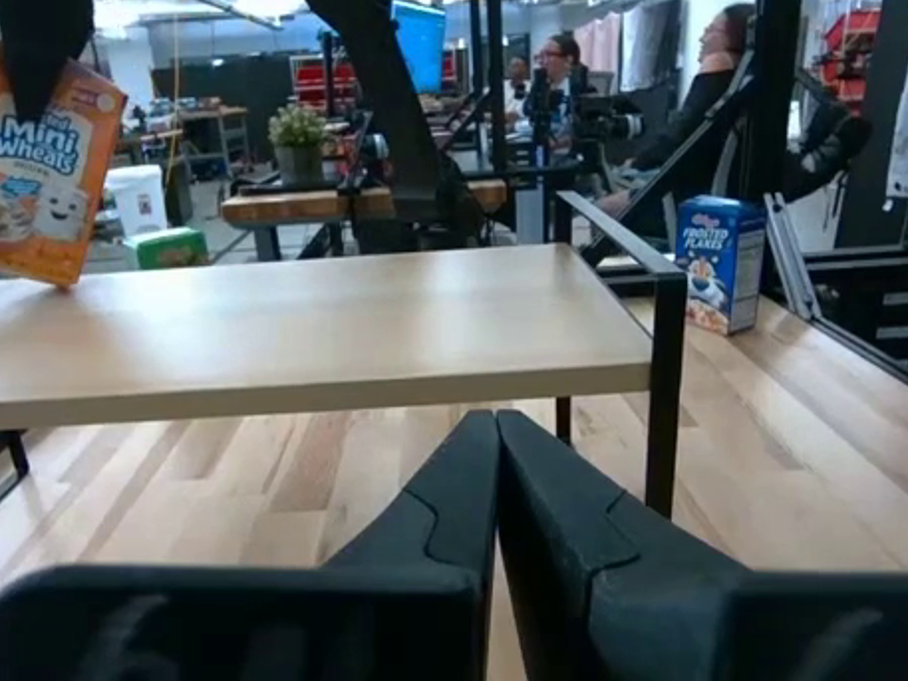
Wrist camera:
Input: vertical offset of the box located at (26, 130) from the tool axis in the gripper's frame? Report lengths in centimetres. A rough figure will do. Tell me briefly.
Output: Move 4 centimetres up.
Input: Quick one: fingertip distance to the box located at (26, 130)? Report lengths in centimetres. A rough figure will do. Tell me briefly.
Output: Roughly 37 centimetres.
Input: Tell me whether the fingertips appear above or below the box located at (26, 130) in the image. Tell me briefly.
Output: In the image, the fingertips are below the box located at (26, 130).
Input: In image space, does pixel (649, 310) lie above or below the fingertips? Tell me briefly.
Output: In the picture, pixel (649, 310) is above the fingertips.
